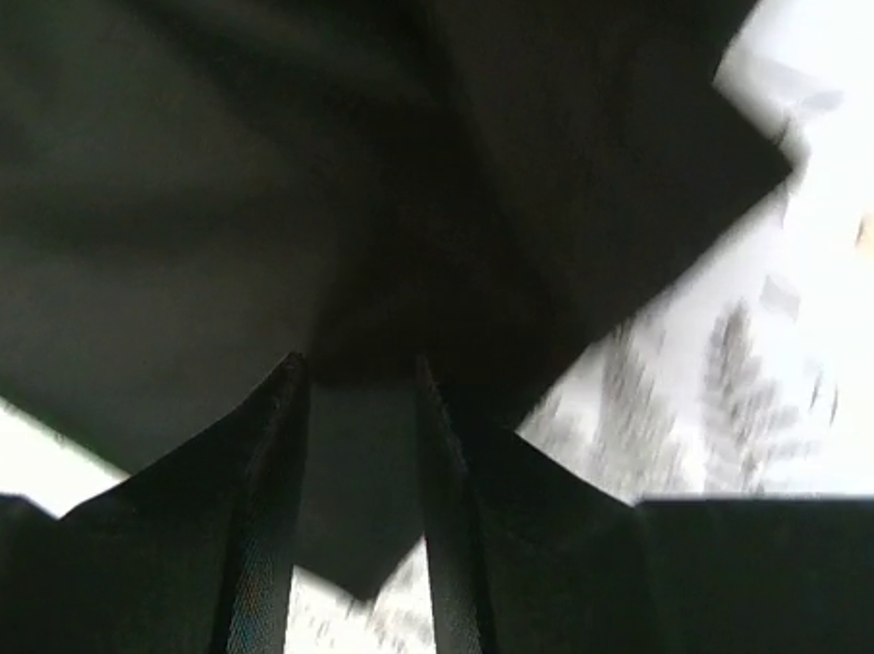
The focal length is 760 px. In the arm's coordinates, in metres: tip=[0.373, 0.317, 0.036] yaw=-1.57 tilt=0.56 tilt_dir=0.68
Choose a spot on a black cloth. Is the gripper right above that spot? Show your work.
Black cloth: at (137, 116)
Spot straight below the gripper: (373, 348)
Gap right in the image ≈ -0.047 m
Gap up in the image ≈ 0.045 m
Image right, in the arm's axes = (cos(yaw), sin(yaw)) = (cos(-1.57), sin(-1.57)) = (0.001, -1.000)
Image up, in the arm's axes = (-sin(yaw), cos(yaw)) = (1.000, 0.001)
Move = gap right * image right + gap up * image up = -0.047 * (0.001, -1.000) + 0.045 * (1.000, 0.001) = (0.045, 0.047) m
New position = tip + move = (0.373, 0.317) + (0.045, 0.047) = (0.418, 0.364) m
Length of the move = sqrt(0.045^2 + 0.047^2) = 0.065 m
Lined up (within 0.02 m)? 0.065 >= 0.02, so no
